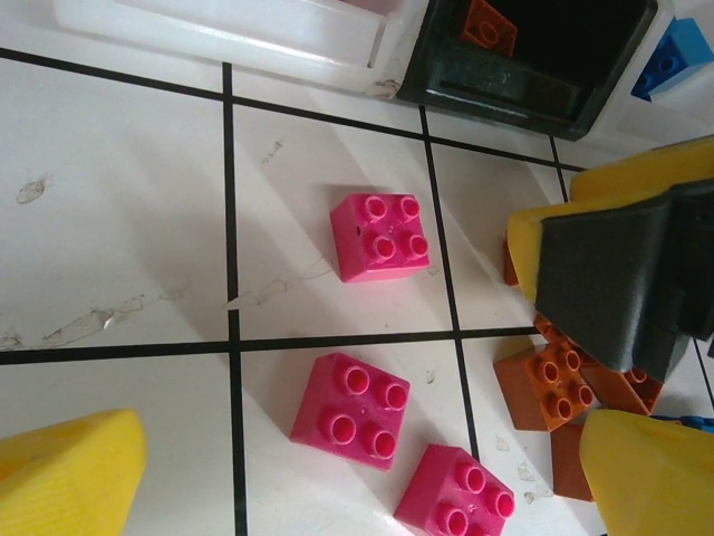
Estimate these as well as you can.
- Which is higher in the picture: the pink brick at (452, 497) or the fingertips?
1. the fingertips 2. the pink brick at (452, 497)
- 1
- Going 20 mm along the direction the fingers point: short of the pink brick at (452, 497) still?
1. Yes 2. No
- 1
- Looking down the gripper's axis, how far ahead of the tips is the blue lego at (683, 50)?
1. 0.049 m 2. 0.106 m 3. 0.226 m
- 3
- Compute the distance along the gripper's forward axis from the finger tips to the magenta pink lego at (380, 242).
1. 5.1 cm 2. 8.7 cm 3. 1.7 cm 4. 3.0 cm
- 2
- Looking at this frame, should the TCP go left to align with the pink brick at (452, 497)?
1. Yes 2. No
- 2
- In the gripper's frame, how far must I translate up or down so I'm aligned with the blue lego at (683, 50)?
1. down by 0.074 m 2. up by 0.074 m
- 2
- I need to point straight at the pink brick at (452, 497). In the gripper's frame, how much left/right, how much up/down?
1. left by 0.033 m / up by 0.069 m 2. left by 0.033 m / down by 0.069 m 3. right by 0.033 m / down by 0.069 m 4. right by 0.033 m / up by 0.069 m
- 3
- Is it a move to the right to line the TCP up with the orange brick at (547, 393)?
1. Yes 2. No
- 1
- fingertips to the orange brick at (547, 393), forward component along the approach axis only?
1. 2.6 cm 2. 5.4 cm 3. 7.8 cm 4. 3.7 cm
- 3
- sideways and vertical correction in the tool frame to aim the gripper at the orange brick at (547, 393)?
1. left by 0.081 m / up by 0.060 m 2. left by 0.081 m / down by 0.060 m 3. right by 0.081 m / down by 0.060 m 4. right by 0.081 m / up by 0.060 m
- 3
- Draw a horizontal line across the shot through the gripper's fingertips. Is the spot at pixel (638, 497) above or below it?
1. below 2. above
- 1
